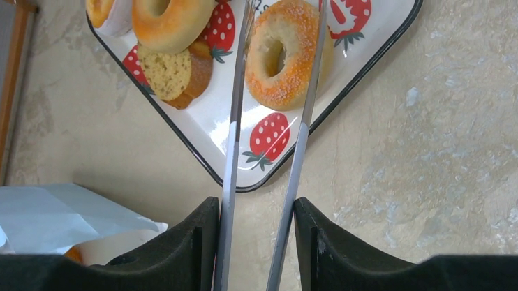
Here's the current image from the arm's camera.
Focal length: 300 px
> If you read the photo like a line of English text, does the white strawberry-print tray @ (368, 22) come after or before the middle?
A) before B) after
B) after
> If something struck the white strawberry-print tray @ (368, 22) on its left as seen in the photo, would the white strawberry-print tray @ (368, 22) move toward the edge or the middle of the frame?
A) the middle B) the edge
B) the edge
